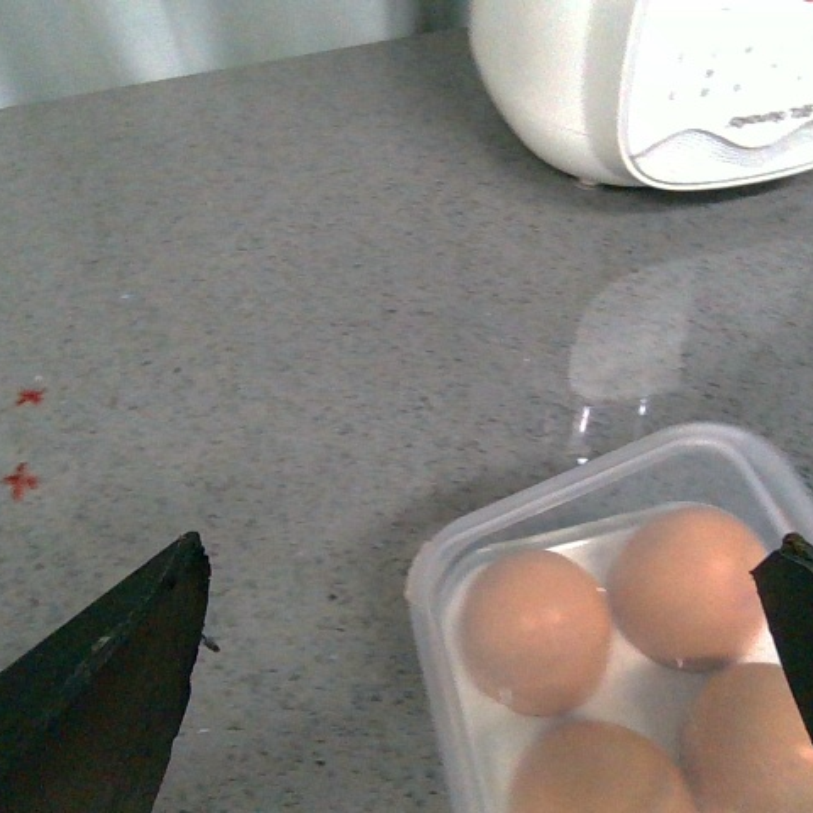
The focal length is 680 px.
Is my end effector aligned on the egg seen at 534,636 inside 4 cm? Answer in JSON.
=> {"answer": false}
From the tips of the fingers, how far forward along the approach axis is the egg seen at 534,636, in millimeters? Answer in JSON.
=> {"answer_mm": 39}
